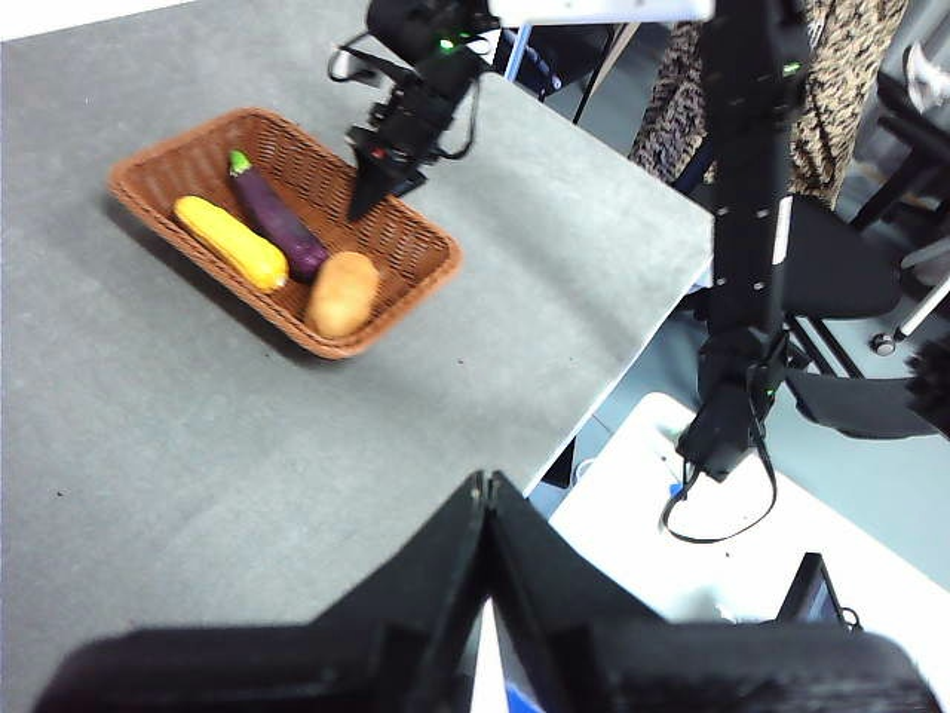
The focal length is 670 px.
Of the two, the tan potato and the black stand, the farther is the tan potato.
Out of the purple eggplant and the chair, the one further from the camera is the chair.
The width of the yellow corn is 37 millimeters.
